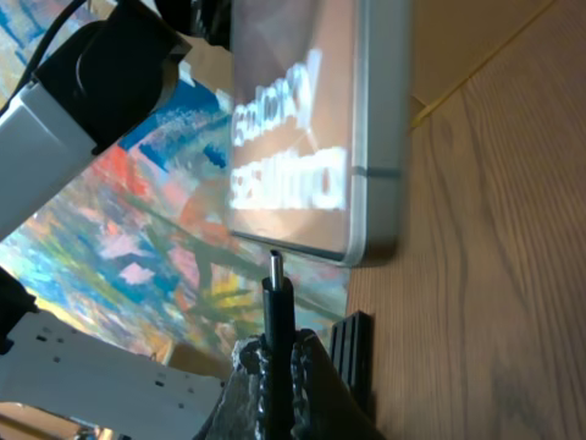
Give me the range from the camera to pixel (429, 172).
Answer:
Approximately 23.9 inches
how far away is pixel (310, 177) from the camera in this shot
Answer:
Approximately 2.7 inches
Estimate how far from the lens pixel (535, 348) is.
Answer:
Approximately 12.9 inches
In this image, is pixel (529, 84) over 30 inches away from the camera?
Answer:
No
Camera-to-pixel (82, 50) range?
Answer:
Approximately 8.2 inches
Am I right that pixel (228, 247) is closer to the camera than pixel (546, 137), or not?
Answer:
No
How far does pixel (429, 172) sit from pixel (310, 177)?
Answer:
Approximately 22.7 inches
